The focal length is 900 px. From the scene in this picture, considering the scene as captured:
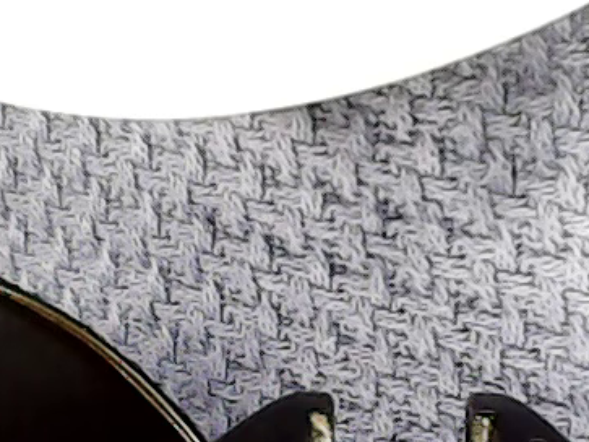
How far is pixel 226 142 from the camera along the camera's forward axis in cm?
14.2

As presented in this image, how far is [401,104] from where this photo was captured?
13.0 cm

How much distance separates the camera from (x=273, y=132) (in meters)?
0.139

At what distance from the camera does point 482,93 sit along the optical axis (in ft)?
0.407

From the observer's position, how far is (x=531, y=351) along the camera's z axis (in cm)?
13.2

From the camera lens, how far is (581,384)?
13.0cm
